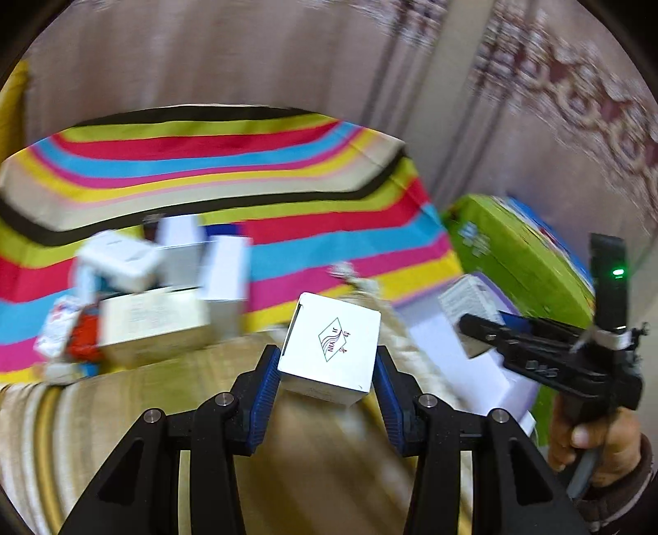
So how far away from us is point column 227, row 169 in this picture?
About 20.2 in from the camera.
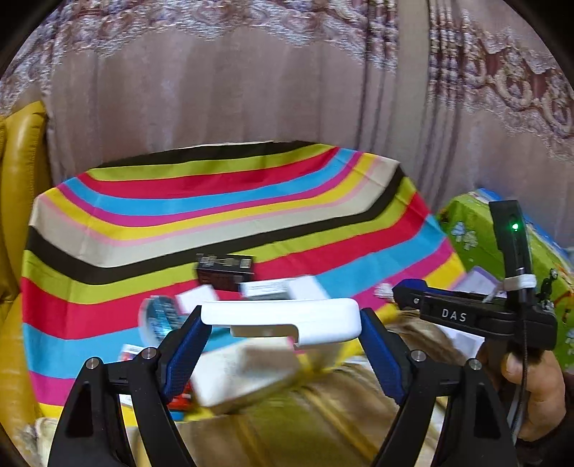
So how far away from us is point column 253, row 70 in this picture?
About 19.1 in from the camera.
